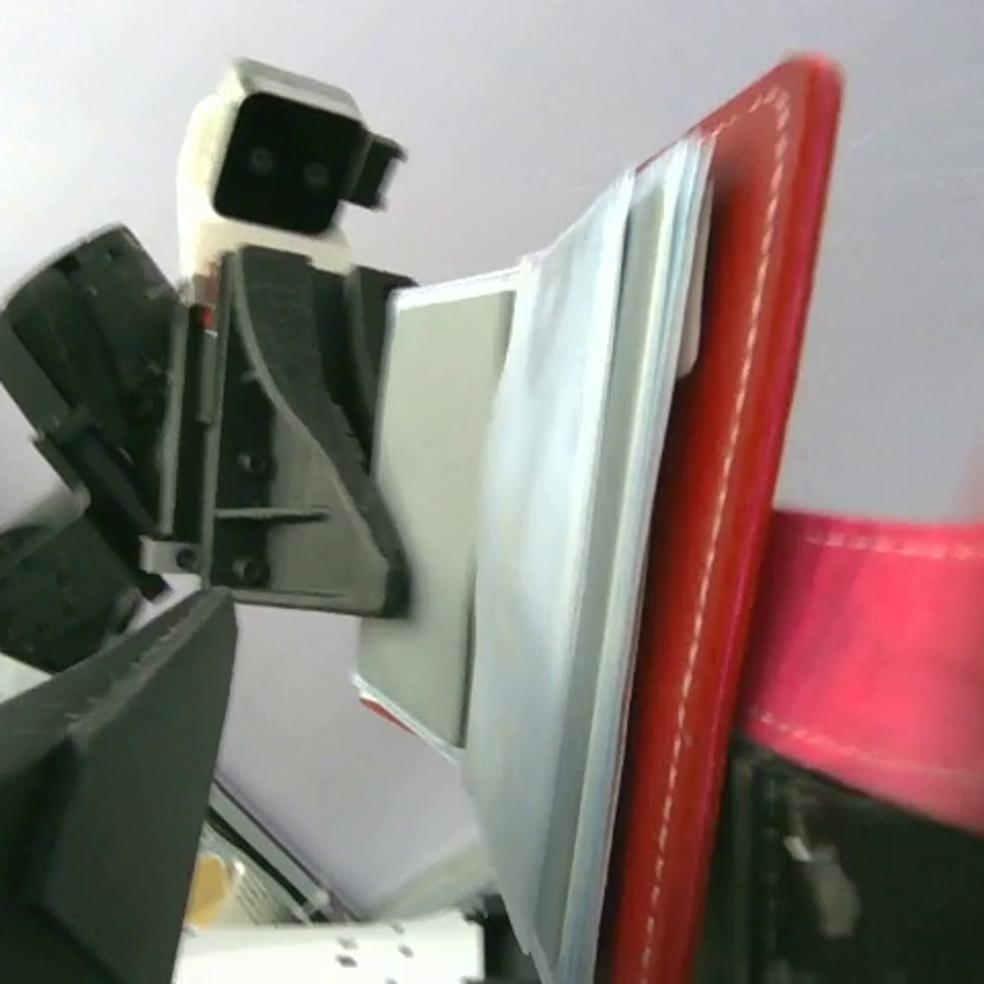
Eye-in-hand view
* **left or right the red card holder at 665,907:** right
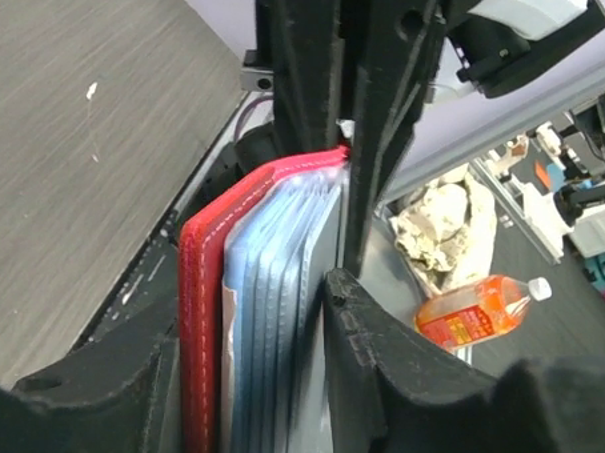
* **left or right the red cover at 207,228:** left
